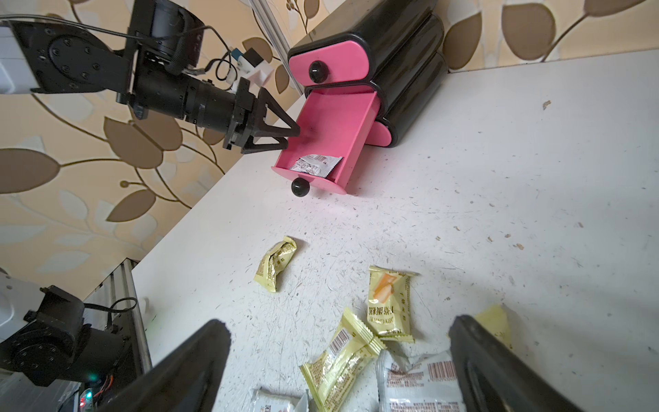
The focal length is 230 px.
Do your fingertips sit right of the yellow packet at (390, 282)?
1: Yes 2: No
2
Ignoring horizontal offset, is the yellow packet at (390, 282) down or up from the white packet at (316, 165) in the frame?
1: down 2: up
1
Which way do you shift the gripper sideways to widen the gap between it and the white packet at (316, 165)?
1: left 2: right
2
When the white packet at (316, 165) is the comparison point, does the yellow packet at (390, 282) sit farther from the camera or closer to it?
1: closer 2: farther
1
